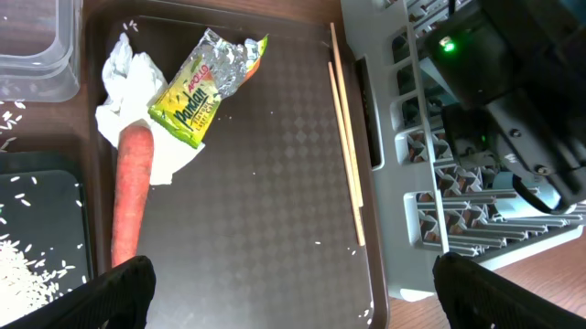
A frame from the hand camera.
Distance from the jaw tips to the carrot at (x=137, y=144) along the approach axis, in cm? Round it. 16 cm
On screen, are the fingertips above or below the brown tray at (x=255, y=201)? below
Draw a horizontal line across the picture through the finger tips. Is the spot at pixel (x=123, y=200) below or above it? above
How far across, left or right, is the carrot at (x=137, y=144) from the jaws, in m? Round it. left: 0.13 m
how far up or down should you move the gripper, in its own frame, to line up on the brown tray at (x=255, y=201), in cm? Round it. down: 10 cm
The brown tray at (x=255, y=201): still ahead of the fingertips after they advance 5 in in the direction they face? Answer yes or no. yes
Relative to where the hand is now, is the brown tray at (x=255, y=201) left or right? left
